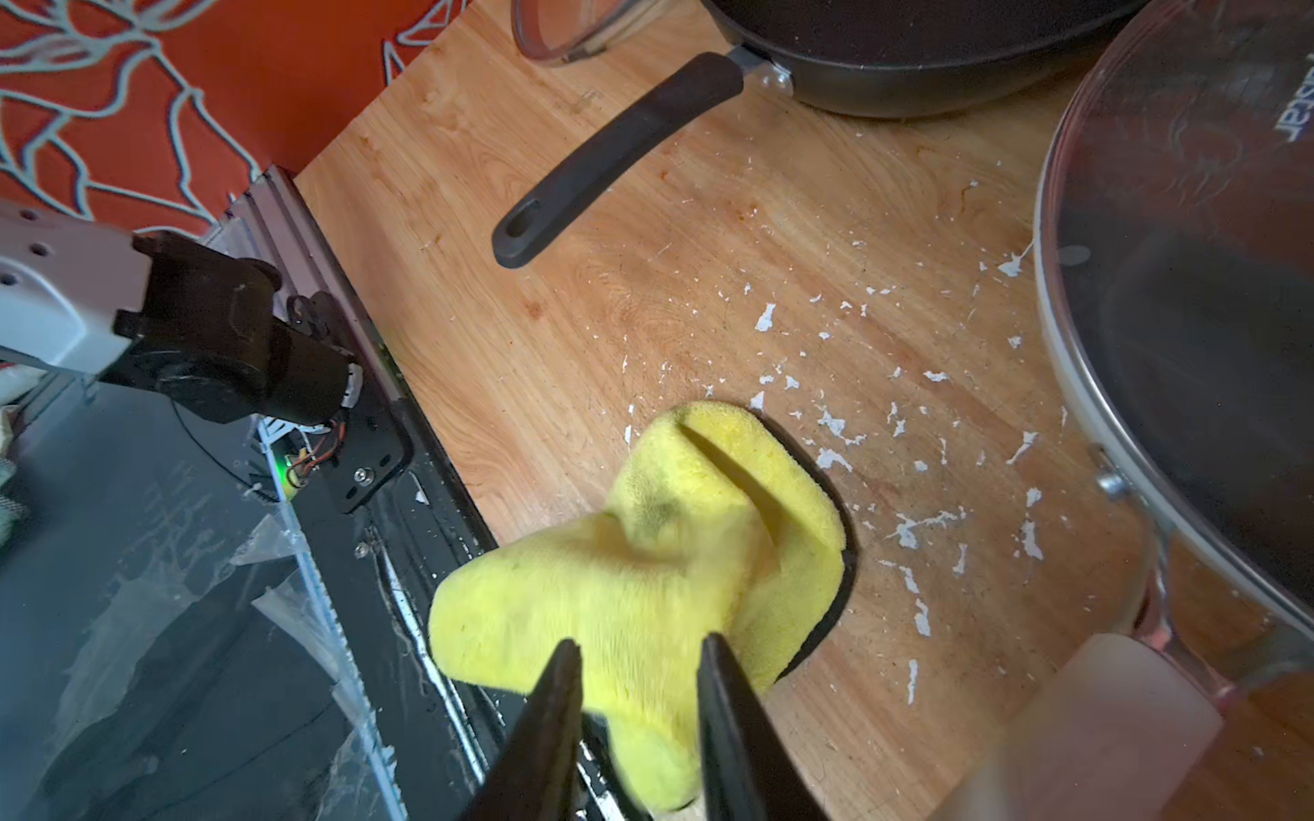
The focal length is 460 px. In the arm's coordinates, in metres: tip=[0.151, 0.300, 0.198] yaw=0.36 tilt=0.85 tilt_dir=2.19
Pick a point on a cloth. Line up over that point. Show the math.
Cloth: pixel (709, 549)
Where the gripper would land: (719, 619)
Offset right in the image: about -0.007 m
Offset up in the image: about 0.028 m
Image right, in the arm's axes = (cos(yaw), sin(yaw)) = (cos(0.36), sin(0.36)) = (0.936, 0.352)
Image up, in the arm's axes = (-sin(yaw), cos(yaw)) = (-0.352, 0.936)
Move = offset right * image right + offset up * image up = -0.007 * (0.936, 0.352) + 0.028 * (-0.352, 0.936) = (-0.016, 0.024) m
Target = tip + move = (0.151, 0.300) + (-0.016, 0.024) = (0.135, 0.324) m
Distance to move = sqrt((-0.016)^2 + 0.024^2) = 0.029 m
Already lined up (within 0.02 m)? 0.029 >= 0.02, so no
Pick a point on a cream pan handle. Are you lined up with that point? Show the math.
Cream pan handle: pixel (1102, 748)
Where the gripper would land: (719, 619)
Offset right in the image: about 0.111 m
Offset up in the image: about -0.026 m
Image right, in the arm's axes = (cos(yaw), sin(yaw)) = (cos(0.36), sin(0.36)) = (0.936, 0.352)
Image up, in the arm's axes = (-sin(yaw), cos(yaw)) = (-0.352, 0.936)
Move = offset right * image right + offset up * image up = 0.111 * (0.936, 0.352) + (-0.026) * (-0.352, 0.936) = (0.113, 0.015) m
Target = tip + move = (0.151, 0.300) + (0.113, 0.015) = (0.264, 0.315) m
Distance to move = sqrt(0.113^2 + 0.015^2) = 0.114 m
Lined up (within 0.02 m)? 0.114 >= 0.02, so no
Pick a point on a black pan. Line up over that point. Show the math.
Black pan: pixel (842, 75)
Where the gripper would land: (719, 619)
Offset right in the image: about 0.081 m
Offset up in the image: about 0.255 m
Image right, in the arm's axes = (cos(yaw), sin(yaw)) = (cos(0.36), sin(0.36)) = (0.936, 0.352)
Image up, in the arm's axes = (-sin(yaw), cos(yaw)) = (-0.352, 0.936)
Move = offset right * image right + offset up * image up = 0.081 * (0.936, 0.352) + 0.255 * (-0.352, 0.936) = (-0.014, 0.267) m
Target = tip + move = (0.151, 0.300) + (-0.014, 0.267) = (0.137, 0.567) m
Distance to move = sqrt((-0.014)^2 + 0.267^2) = 0.267 m
Already lined up (within 0.02 m)? 0.267 >= 0.02, so no
